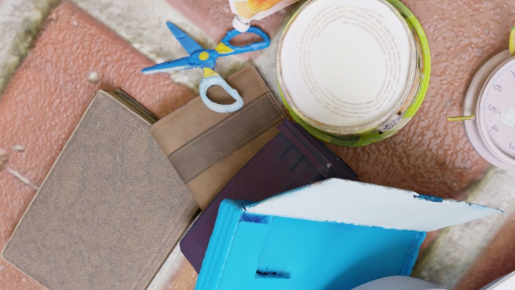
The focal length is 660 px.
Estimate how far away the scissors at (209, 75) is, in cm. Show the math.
Edge pixels: (148, 66), (233, 111)
Actual size across the line of sight ≈ 9.1 cm
Size in the image = √((233 − 148)² + (111 − 66)²) = 96 px
Distance from the camera = focal length × actual size / size in the image = 660 × 9.1 / 96 = 62.6 cm
